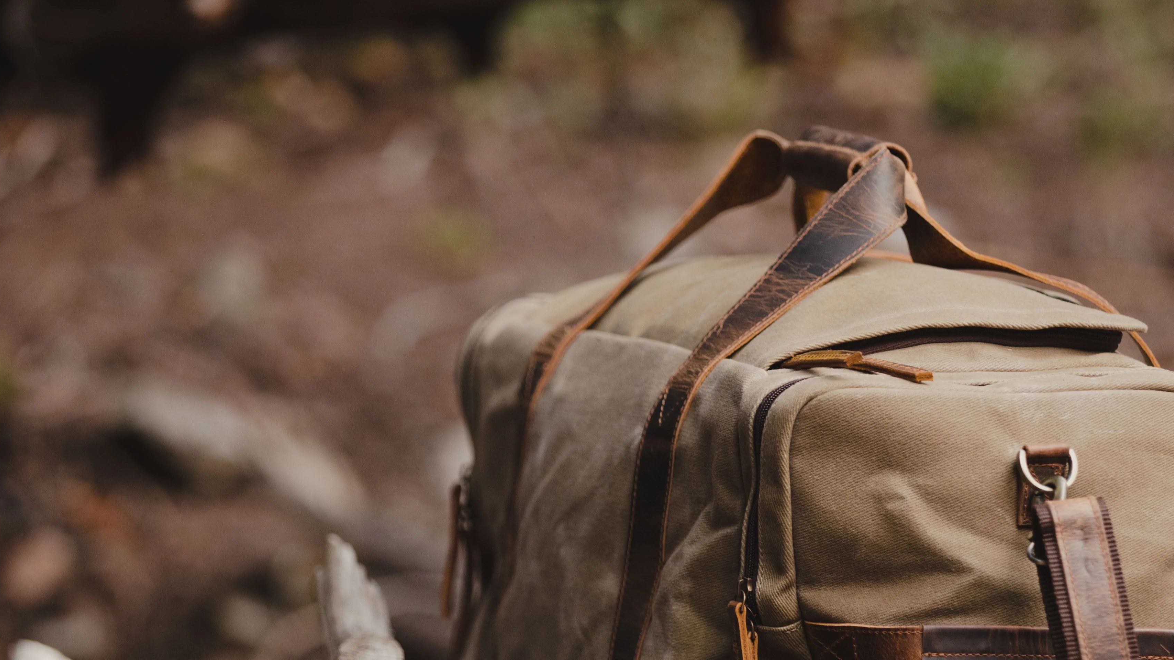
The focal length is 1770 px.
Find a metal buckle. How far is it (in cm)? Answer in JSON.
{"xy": [1050, 490], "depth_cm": 77.6}
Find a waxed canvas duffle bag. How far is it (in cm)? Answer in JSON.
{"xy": [863, 561], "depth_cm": 79.8}
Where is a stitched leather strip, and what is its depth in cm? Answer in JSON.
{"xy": [664, 424], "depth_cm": 90.1}
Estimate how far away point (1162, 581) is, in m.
0.803
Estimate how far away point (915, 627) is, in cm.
78.5
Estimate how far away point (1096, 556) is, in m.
0.755
